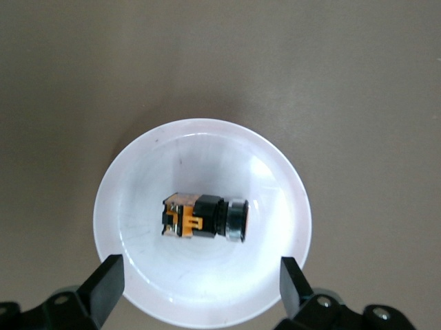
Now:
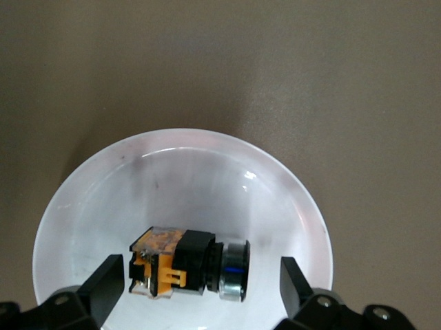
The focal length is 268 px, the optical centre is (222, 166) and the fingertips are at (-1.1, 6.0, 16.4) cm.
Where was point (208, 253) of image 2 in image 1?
[218, 207]
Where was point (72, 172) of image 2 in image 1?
[120, 152]
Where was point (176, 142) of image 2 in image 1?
[195, 129]
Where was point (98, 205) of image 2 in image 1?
[138, 176]
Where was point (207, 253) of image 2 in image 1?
[217, 207]
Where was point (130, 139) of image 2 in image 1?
[162, 126]
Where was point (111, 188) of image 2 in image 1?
[147, 163]
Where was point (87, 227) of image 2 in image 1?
[130, 192]
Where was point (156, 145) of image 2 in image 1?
[181, 131]
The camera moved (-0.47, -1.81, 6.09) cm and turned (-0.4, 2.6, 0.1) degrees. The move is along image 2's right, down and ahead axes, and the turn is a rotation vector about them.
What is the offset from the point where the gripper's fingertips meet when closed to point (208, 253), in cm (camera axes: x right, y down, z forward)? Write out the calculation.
Match in image 1: (218, 207)
Lens distortion: small
With the camera's turn undone = (218, 207) rotated by (0.4, -2.6, -0.1) degrees = (206, 205)
Parallax in y = 205 - 253 = -48 px
Pixels from centre = 205 - 166 = 39 px
Depth = (focal length × move down - pixels from centre × move ahead) / parallax = (268 × (-1.81) - 39 × 6.09) / (-48) = (-485.08 - 237.51) / (-48) = -722.59 / (-48) = 15.1 cm
Right of the camera = (x - centre x) × depth / focal length = (208 - 222) × 15.1 / 268 = -0.8 cm
Down from the camera = (y - centre y) × depth / focal length = (253 - 166) × 15.1 / 268 = 4.9 cm
From the fingertips = (right, down, depth) - fingertips = (-0.8, 4.9, 15.1) - (-1.1, 6.0, 16.4) = (0.3, -1.1, -1.3) cm
Between the fingers? maybe
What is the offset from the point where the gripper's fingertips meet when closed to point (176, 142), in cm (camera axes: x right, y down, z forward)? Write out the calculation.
Match in image 1: (195, 129)
Lens distortion: small
With the camera's turn undone = (195, 129) rotated by (0.4, -2.6, -0.1) degrees = (183, 127)
Parallax in y = 127 - 142 = -15 px
Pixels from centre = 127 - 166 = -39 px
Depth = (focal length × move down - pixels from centre × move ahead) / parallax = (268 × (-1.81) - (-39) × 6.09) / (-15) = (-485.08 - (-237.51)) / (-15) = -247.57 / (-15) = 16.5 cm
Right of the camera = (x - centre x) × depth / focal length = (176 - 222) × 16.5 / 268 = -2.8 cm
Down from the camera = (y - centre y) × depth / focal length = (142 - 166) × 16.5 / 268 = -1.5 cm
From the fingertips = (right, down, depth) - fingertips = (-2.8, -1.5, 16.5) - (-1.1, 6.0, 16.4) = (-1.7, -7.5, 0.1) cm
Between the fingers? no
